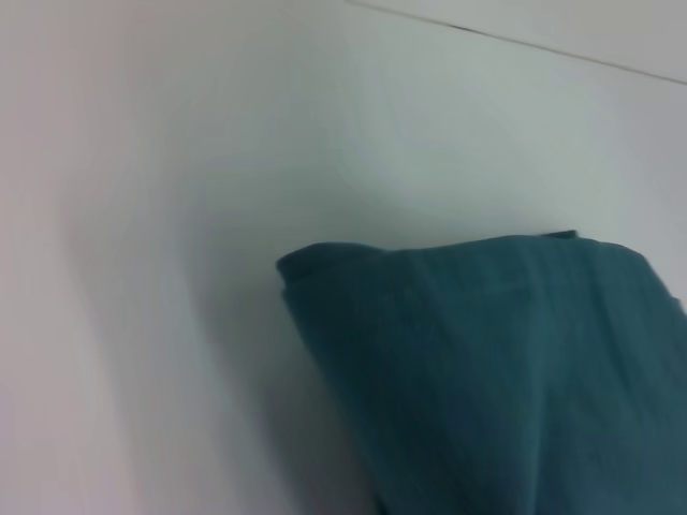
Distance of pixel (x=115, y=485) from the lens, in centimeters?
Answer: 18.8 cm.
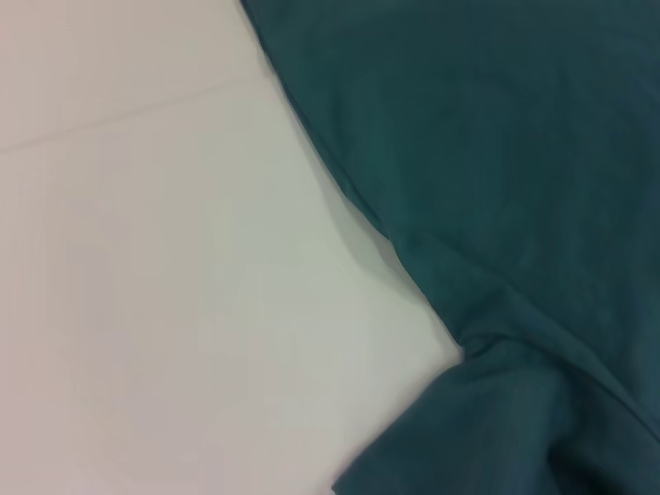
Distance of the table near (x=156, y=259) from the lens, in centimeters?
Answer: 27.1 cm.
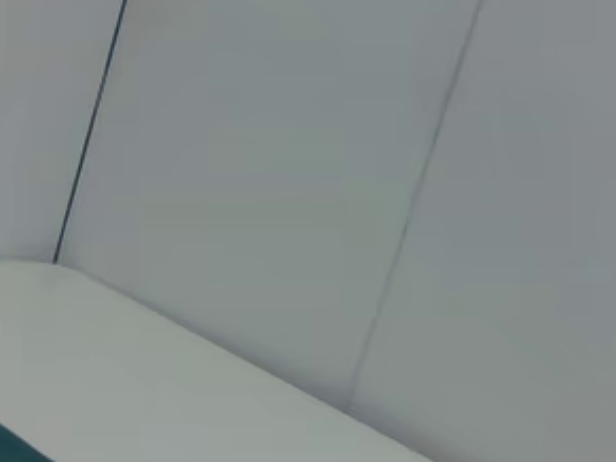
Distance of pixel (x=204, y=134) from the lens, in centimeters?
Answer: 120.0 cm.
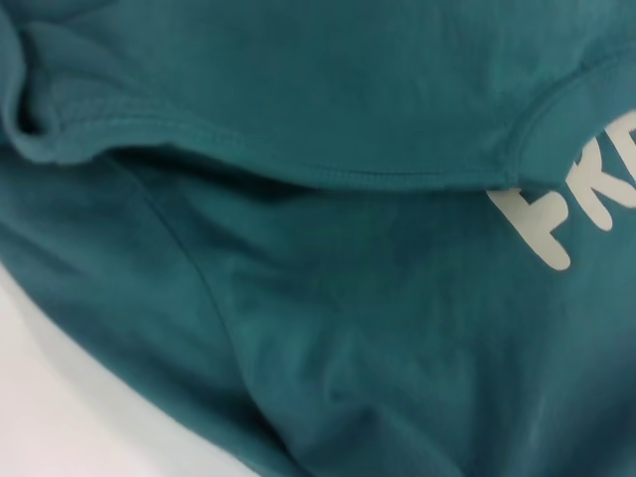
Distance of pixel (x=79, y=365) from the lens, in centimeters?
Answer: 17.2 cm.
